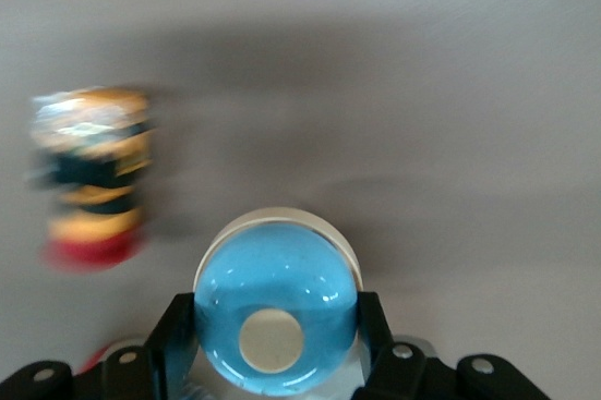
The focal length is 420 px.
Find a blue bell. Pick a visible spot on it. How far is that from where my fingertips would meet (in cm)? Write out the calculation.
Where the fingertips would meet: at (275, 311), depth: about 16.4 cm
Blue bell: at (275, 314), depth: about 12.7 cm
Forward = object depth - fingertip depth = 12.7 - 16.4 = -3.7 cm
Right of the fingertips: about 0.2 cm
Down from the fingertips: about -1.2 cm
Total distance = sqrt(forward^2 + right^2 + down^2) = sqrt((-3.7)^2 + 0.2^2 + (-1.2)^2) = 3.9 cm
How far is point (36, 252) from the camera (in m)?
0.228
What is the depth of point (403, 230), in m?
0.201
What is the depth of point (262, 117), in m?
0.192
